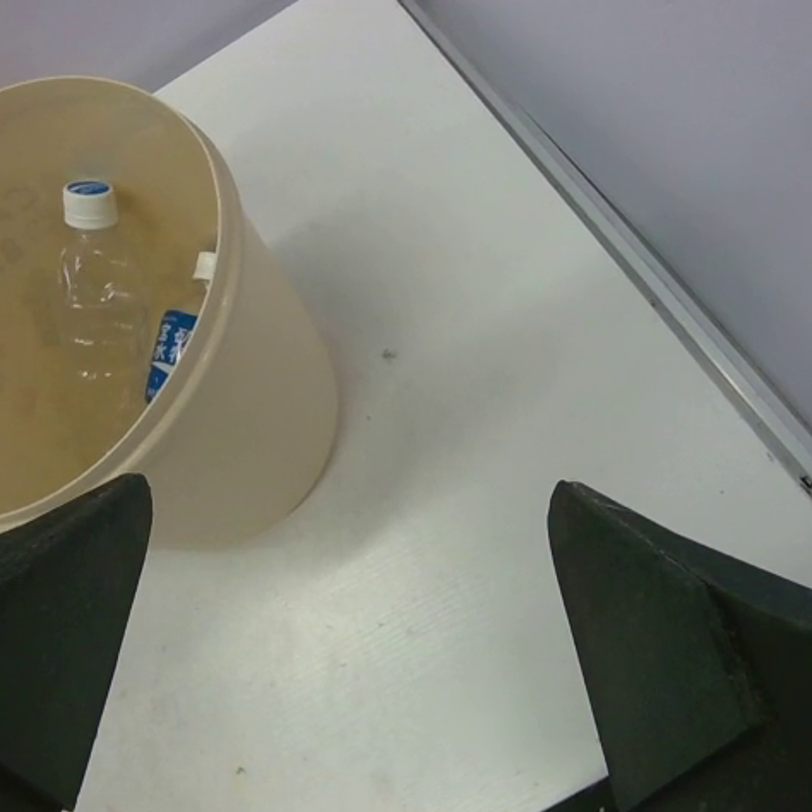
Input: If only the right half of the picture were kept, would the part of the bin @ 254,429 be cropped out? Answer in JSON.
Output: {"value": "yes"}
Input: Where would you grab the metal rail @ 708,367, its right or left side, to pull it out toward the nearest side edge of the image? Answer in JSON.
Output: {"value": "right"}
